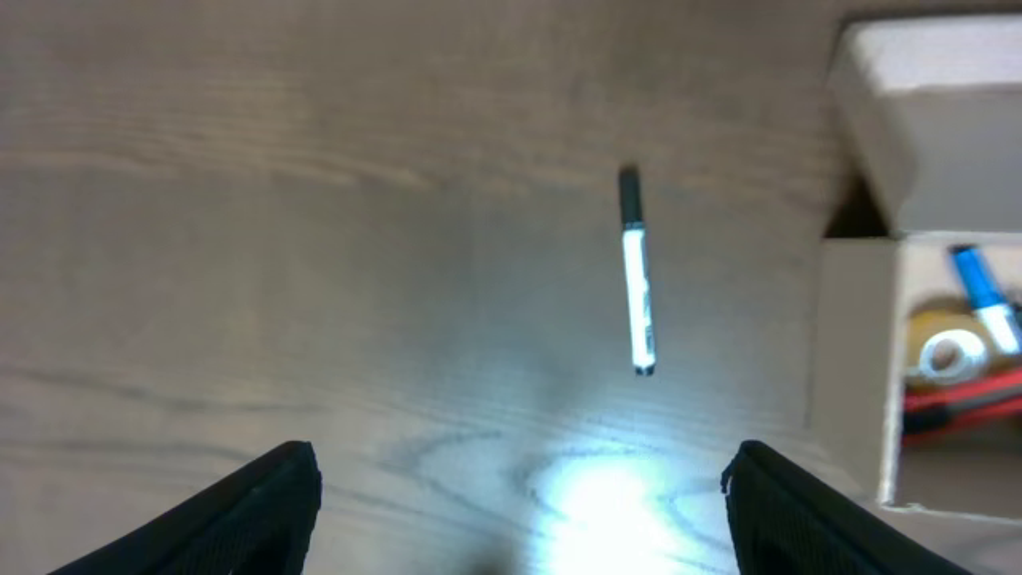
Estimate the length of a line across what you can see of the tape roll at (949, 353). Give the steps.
True span ~ 4.5 cm
Edge pixels: (950, 312), (950, 384)
Span in the image = 384 - 312 = 72 px
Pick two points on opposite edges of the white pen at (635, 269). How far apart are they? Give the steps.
True span ~ 14.8 cm
Edge pixels: (627, 166), (645, 375)
Span in the image = sqrt((645 - 627)**2 + (375 - 166)**2) = 210 px
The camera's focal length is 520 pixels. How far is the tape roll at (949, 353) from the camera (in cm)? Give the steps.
Distance = focal length * true span / span in the image = 520 * 4.5 / 72 = 32.5 cm
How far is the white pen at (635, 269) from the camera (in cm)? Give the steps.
Distance = focal length * true span / span in the image = 520 * 14.8 / 210 = 36.6 cm
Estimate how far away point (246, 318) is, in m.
0.426
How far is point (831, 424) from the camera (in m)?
0.326
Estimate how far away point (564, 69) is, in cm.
36.2
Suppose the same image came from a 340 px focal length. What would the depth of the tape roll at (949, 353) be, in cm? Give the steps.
Distance = focal length * true span / span in the image = 340 * 4.5 / 72 = 21.2 cm
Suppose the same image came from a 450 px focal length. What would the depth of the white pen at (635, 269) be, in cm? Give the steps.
Distance = focal length * true span / span in the image = 450 * 14.8 / 210 = 31.7 cm
